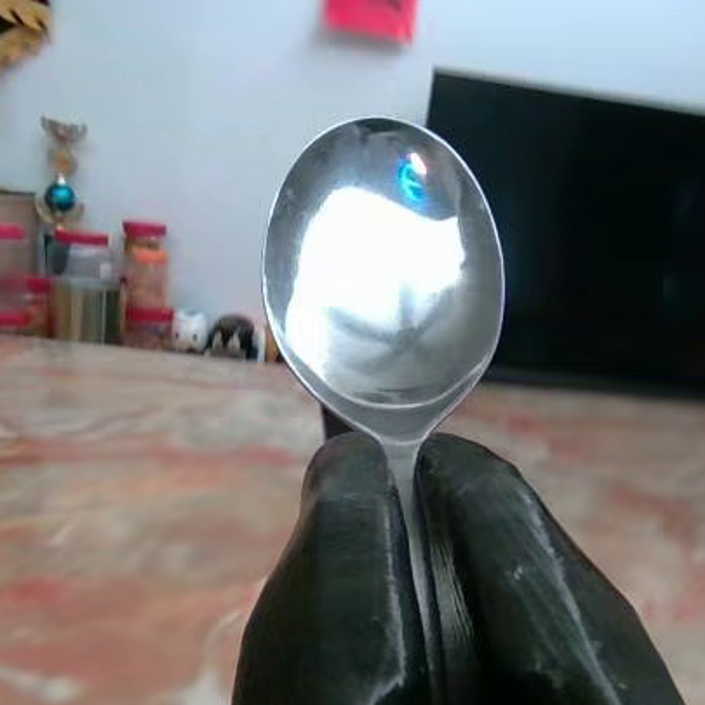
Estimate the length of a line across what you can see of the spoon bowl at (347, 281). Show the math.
Actual size ≈ 4.1 cm
Endpoints: (265, 281), (500, 281)
Apparent size = 500 − 265 = 235 px
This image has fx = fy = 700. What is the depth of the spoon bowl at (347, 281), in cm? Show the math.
Distance = focal length × actual size ÷ apparent size = 700 × 4.1 ÷ 235 = 12.2 cm
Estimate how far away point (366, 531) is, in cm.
6.9
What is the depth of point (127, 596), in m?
0.383
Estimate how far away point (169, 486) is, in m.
0.533
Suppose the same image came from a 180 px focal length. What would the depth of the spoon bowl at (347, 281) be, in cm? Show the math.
Distance = focal length × actual size ÷ apparent size = 180 × 4.1 ÷ 235 = 3.1 cm
